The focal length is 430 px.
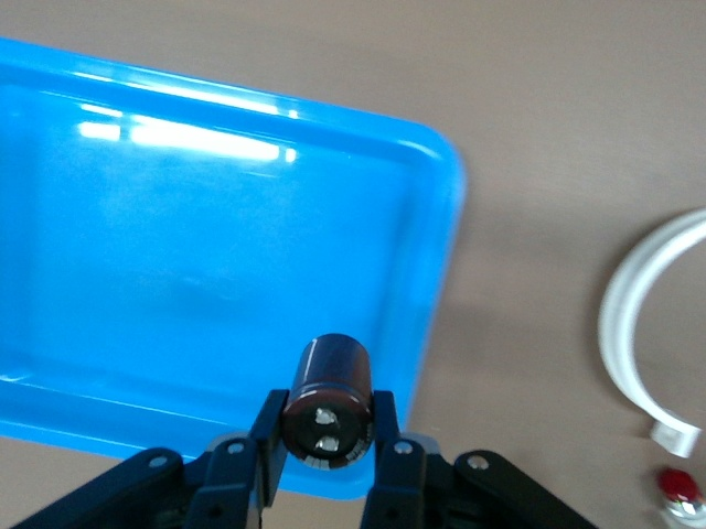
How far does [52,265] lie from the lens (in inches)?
11.89

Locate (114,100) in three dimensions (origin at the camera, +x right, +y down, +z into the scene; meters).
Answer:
(-0.155, -0.108, 0.272)

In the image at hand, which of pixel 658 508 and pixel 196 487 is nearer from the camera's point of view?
pixel 196 487

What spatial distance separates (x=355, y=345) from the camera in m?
0.176

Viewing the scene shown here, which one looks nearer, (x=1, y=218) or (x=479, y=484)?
(x=479, y=484)

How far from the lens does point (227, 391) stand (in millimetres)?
321

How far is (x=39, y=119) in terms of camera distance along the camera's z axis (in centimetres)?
28.1

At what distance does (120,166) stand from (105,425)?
18.7cm

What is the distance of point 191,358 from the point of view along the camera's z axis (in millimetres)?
316

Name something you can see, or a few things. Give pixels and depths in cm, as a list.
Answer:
- capacitor (327, 402): 13.7 cm

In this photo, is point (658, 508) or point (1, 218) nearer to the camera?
point (1, 218)

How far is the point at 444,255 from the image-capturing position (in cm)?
27.2

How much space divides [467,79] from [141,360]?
0.303 meters

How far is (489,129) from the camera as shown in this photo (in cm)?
27.9

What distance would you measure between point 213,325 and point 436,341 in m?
0.163

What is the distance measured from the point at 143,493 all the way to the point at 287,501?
279 mm

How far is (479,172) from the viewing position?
285mm

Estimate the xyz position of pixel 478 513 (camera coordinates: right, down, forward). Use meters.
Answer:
(0.030, 0.059, 0.103)
